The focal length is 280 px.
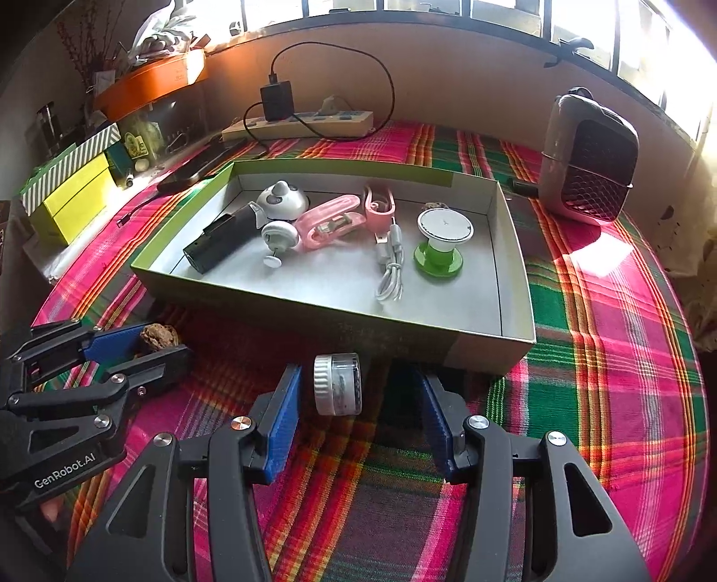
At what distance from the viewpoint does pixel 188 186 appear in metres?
0.279

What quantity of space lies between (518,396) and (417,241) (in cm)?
12.3

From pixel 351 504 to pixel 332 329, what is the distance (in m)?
0.081

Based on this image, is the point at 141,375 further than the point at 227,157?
No

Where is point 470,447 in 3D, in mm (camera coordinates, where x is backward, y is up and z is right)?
(-70, -44, 35)

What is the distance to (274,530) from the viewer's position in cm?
8.5

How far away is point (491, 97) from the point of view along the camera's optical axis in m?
0.322

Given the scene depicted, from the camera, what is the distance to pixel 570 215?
0.682 ft

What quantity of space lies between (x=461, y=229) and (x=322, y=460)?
0.142m

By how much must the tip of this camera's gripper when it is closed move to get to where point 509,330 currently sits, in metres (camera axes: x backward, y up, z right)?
(-0.004, 0.020, 0.082)

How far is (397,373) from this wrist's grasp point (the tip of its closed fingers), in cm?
1.9

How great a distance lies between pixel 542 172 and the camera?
0.685 feet

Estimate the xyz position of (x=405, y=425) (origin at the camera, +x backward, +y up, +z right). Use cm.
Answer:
(-11.6, -5.7, 2.2)

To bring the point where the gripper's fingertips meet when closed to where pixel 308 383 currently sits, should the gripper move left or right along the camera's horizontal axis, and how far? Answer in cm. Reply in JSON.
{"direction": "left", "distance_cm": 2.5}

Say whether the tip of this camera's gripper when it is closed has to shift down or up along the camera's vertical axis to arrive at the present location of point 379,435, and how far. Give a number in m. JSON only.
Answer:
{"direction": "down", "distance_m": 0.024}

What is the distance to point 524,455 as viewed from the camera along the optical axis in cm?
6.2

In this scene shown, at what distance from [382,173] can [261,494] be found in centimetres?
22.9

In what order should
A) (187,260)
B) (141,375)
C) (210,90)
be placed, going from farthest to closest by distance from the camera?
(210,90) > (187,260) > (141,375)

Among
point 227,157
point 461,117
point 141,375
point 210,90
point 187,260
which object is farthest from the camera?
point 210,90

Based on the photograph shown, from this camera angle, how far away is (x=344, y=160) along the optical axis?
0.205 meters

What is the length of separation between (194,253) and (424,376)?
0.539 feet

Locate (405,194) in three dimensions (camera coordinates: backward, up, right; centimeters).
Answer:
(-21.5, 8.8, 4.1)

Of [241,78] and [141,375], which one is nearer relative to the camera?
[141,375]

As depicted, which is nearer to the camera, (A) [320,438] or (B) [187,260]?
(A) [320,438]

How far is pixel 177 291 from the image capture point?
143mm

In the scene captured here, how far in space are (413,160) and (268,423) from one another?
306 millimetres

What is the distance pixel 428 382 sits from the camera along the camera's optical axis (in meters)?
0.101
